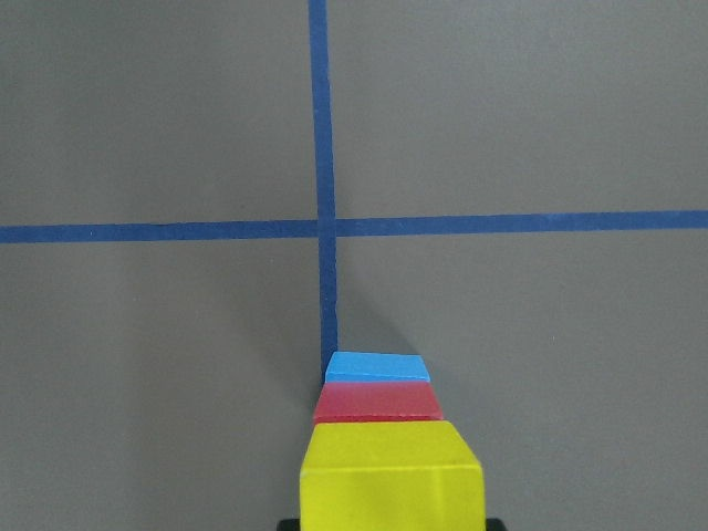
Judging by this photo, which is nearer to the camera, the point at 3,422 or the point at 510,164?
the point at 510,164

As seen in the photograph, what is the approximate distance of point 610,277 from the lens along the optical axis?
0.287 m

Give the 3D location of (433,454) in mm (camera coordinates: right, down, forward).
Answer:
(23, 55, 151)

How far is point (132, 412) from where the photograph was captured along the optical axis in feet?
0.994

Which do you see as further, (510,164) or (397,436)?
(510,164)

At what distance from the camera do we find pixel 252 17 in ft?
0.944

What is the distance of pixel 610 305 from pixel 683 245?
0.171 ft

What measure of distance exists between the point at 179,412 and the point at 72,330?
0.261ft

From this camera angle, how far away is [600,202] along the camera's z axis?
28.5 centimetres

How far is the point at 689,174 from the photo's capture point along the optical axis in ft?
0.928

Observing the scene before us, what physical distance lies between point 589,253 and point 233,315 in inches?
8.04

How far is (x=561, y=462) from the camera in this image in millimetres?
294

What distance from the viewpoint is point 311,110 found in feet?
0.949

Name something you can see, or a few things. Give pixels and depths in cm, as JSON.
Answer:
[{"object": "red block", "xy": [378, 402], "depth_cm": 21.8}, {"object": "yellow block", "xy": [393, 477], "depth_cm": 14.3}]

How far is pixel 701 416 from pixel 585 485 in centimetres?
7.6

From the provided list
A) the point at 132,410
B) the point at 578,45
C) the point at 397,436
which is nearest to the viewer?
the point at 397,436

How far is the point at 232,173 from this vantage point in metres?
0.293

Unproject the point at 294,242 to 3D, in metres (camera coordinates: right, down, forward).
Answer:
(-0.034, -0.014, 0.294)
